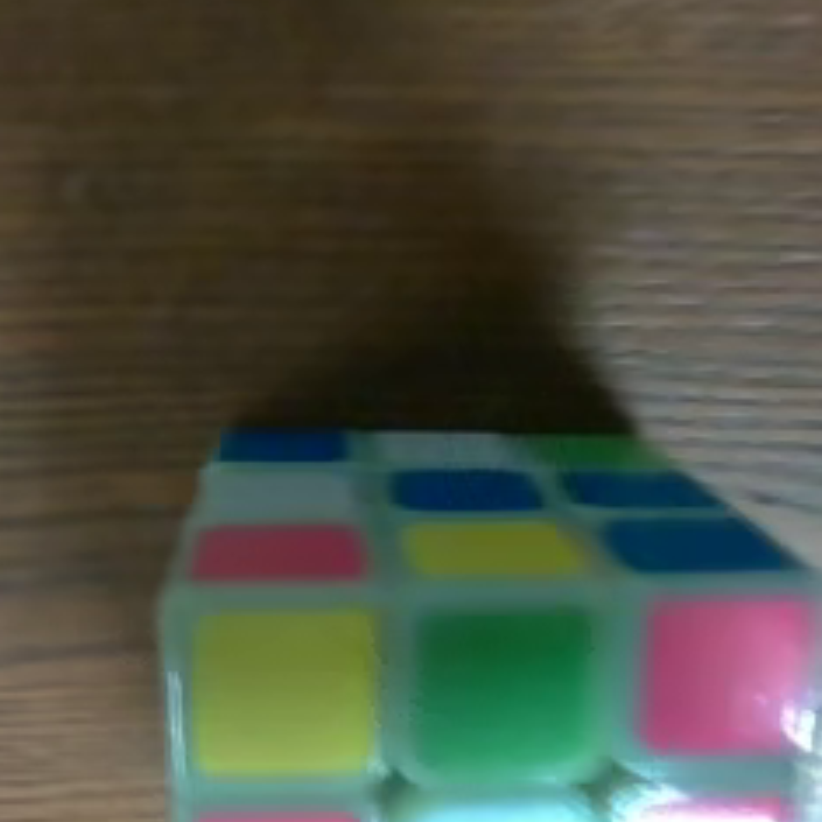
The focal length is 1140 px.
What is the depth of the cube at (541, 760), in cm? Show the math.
True size ≈ 5.4 cm
Opposite edges: (173, 760), (795, 760)
Size in the image = 795 - 173 = 622 px
Distance = focal length * true size / size in the image = 1140 * 5.4 / 622 = 9.9 cm
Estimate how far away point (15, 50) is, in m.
0.134
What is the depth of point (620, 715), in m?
0.098
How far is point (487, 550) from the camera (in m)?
0.105
